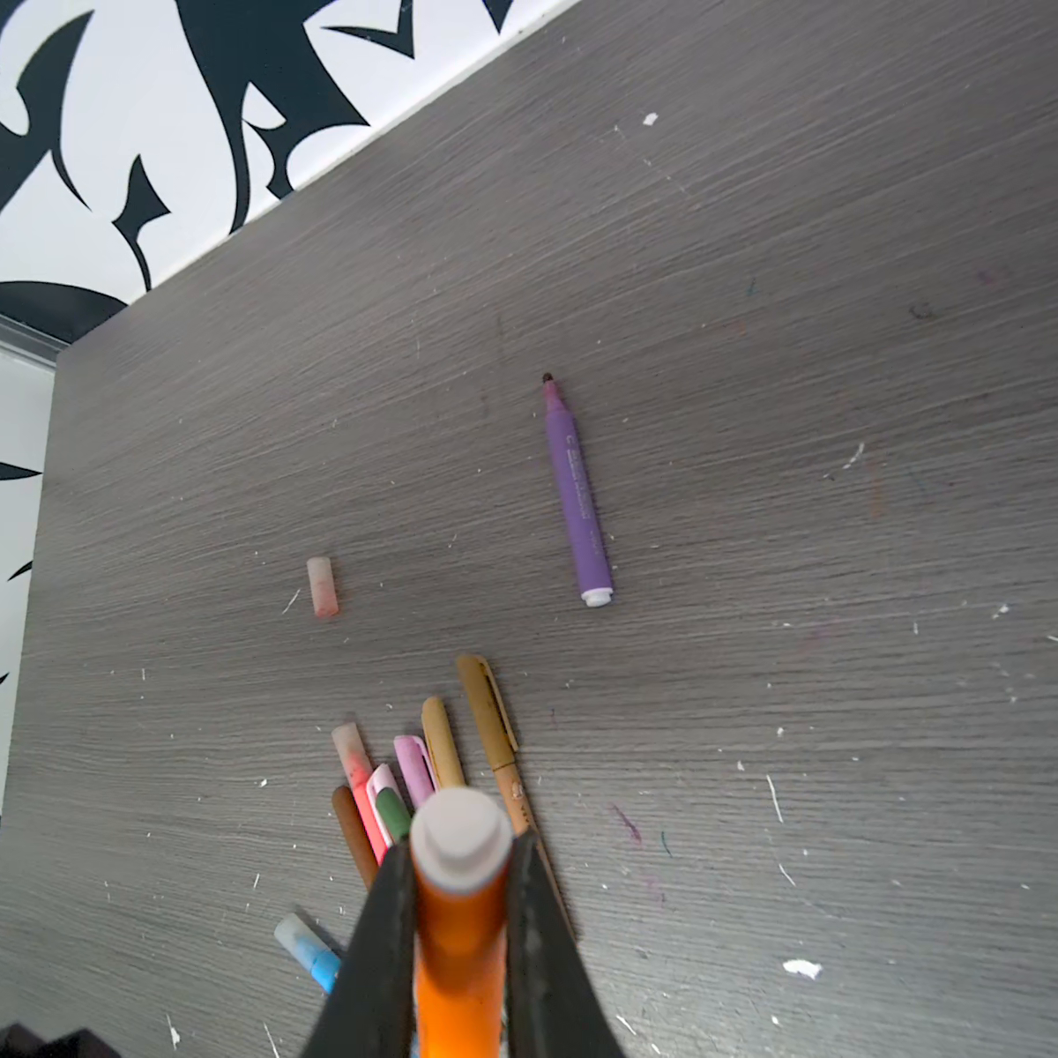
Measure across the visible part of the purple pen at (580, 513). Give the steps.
True span ≈ 12.1 cm
Edge pixels: (550, 375), (600, 606)
Span in the image = √((600 − 550)² + (606 − 375)²) = 236 px
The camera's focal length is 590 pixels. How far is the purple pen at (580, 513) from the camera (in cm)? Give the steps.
Depth = focal length × true span / span in the image = 590 × 12.1 / 236 = 30.2 cm
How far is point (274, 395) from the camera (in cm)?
48.1
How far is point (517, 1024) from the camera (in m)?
0.061
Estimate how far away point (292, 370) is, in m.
0.474
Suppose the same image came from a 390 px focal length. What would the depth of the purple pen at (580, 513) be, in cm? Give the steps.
Depth = focal length × true span / span in the image = 390 × 12.1 / 236 = 20.0 cm
